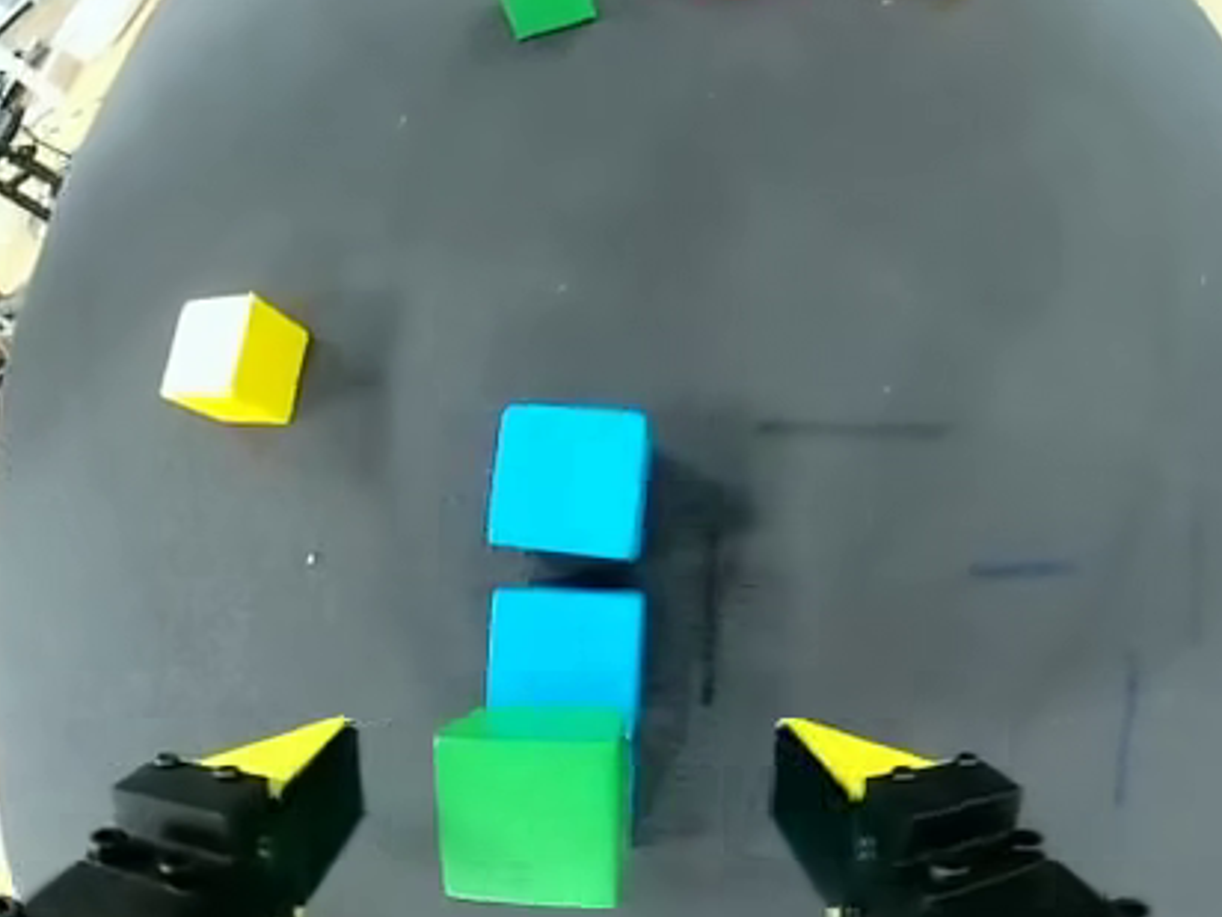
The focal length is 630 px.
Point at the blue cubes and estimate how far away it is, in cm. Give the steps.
Position in the image: (567, 479)
Edge pixels: (494, 473), (645, 487)
Size in pixels = sqrt((645 - 494)**2 + (487 - 473)**2) = 152 px
Actual size ~ 3.1 cm
Distance = focal length * actual size / size in pixels = 630 * 3.1 / 152 = 12.8 cm
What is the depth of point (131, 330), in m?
0.195
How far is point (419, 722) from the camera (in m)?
0.157
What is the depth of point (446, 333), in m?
0.169
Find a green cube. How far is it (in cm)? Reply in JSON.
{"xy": [538, 805], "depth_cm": 9.1}
